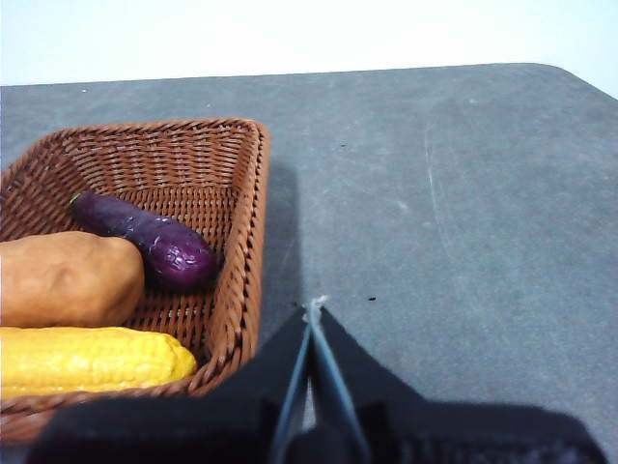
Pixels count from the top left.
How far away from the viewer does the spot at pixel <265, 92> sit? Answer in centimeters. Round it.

64

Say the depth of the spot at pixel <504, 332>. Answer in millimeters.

270

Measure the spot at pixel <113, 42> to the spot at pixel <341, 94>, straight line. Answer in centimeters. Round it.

36

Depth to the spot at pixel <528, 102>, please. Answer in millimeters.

575

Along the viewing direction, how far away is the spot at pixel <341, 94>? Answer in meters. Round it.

0.63

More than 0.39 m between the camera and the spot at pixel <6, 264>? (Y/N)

N

